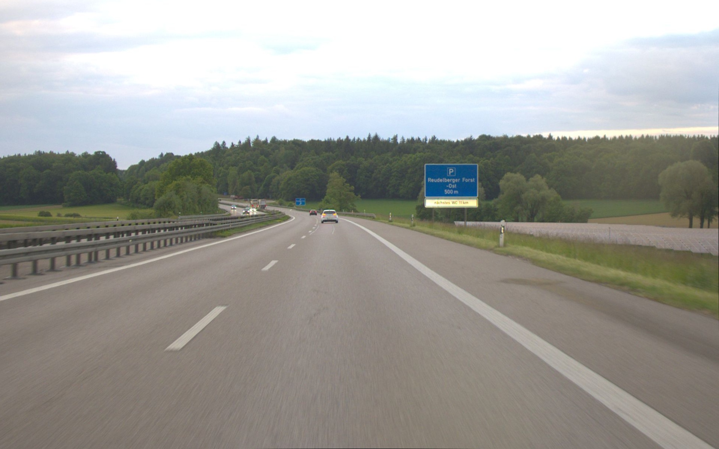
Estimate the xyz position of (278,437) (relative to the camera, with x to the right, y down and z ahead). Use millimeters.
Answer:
(-519, 1432, 8504)

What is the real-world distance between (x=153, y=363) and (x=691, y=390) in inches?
198

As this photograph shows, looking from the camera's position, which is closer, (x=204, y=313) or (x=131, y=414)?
(x=131, y=414)

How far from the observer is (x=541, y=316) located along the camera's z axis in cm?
1764

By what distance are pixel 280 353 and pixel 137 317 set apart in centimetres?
482

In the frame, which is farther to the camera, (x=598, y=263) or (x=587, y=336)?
(x=598, y=263)

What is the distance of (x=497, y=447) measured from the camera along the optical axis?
321 inches

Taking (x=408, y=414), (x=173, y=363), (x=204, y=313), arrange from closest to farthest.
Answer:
1. (x=408, y=414)
2. (x=173, y=363)
3. (x=204, y=313)

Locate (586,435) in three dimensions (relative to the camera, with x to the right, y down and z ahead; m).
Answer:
(1.55, 1.45, 8.66)

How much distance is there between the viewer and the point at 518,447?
8154 millimetres

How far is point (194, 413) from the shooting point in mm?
9467

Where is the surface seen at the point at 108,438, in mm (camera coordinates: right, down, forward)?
(-1624, 1419, 8375)

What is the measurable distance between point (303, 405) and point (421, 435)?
1.52 m

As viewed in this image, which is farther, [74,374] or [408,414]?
[74,374]

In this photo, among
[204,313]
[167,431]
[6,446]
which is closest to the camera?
[6,446]

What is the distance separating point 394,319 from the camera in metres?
17.2

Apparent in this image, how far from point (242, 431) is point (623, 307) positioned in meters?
11.3

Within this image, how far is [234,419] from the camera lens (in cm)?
926

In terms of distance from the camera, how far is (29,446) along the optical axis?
8.13 meters

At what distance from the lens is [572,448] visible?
817 centimetres

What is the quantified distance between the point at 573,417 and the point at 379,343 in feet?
16.8

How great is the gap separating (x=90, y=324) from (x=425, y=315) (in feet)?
14.8

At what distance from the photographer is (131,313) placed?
60.4ft
